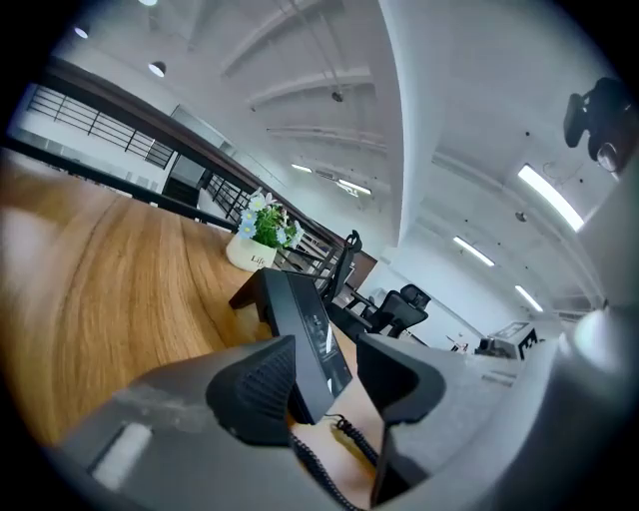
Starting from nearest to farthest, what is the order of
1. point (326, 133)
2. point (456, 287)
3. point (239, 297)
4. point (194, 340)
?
point (194, 340) → point (239, 297) → point (326, 133) → point (456, 287)

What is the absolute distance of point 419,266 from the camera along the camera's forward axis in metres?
4.04

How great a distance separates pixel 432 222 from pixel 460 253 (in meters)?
1.30

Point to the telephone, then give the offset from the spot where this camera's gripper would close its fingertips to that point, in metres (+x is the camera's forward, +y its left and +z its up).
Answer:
(311, 330), offset (0.087, 0.024, -0.047)

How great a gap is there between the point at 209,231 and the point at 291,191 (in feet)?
18.49

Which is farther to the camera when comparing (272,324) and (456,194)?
(456,194)

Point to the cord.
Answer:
(358, 441)

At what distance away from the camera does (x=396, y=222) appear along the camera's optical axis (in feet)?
9.44

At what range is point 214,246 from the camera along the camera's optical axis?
0.35 metres

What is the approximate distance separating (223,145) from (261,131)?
1.31 meters

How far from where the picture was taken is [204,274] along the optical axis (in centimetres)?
23.6

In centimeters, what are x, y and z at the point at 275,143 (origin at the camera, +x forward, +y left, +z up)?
(452.3, 170.2, 415.2)

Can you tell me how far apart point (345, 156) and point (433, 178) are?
2.21 meters

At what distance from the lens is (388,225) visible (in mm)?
4625

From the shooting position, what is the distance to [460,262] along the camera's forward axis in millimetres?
3494

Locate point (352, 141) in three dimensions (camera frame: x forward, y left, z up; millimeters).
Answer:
(2795, -668, 2581)

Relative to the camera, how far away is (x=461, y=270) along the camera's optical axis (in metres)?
3.45

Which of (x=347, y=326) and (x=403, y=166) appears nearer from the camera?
(x=347, y=326)

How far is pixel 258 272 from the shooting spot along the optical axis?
19.0 cm
